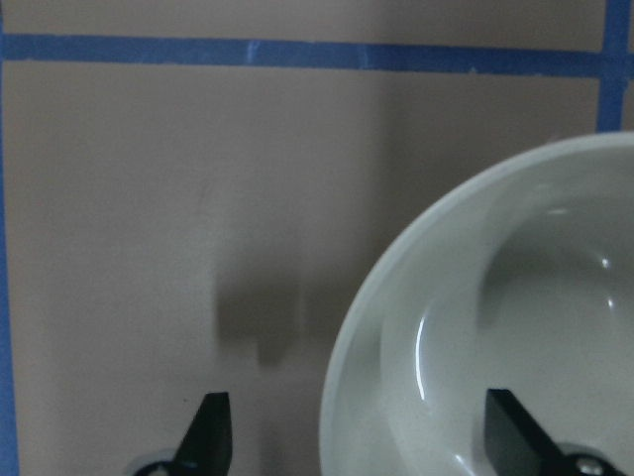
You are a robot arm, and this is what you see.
Checking: how far is the point at (581,111) from my camera right now? Reply in plain English.

Maybe 0.179 m.

Say the depth of the point at (587,131). Reply in plain English.

0.180 m from the camera.

How do the point at (354,447) and the point at (514,372) compare, which is closer to the camera? Reply in plain English.

The point at (354,447) is closer.

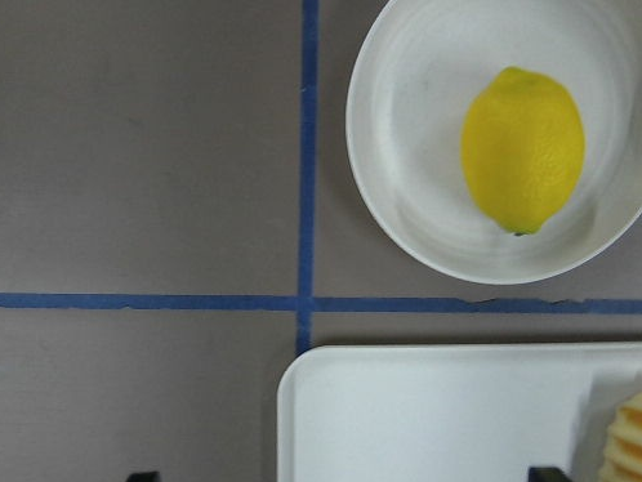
Checking: how far is the point at (383,455) from my camera right now? Reply in plain English.

Maybe 0.407 m.

Say the depth of the point at (605,393). Reply in plain English.

0.412 m from the camera.

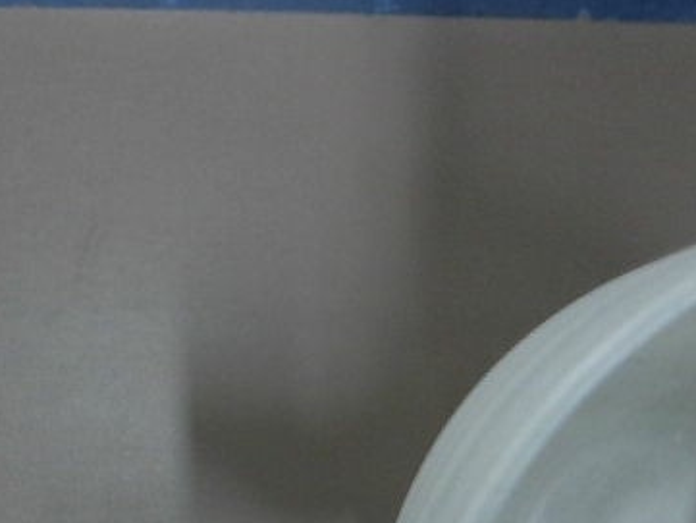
Checking: how far is the point at (650,55) from my camera right now? Reply in plain English.

Maybe 0.194 m.

Say the depth of the point at (209,516). Reply in plain English.

0.191 m from the camera.

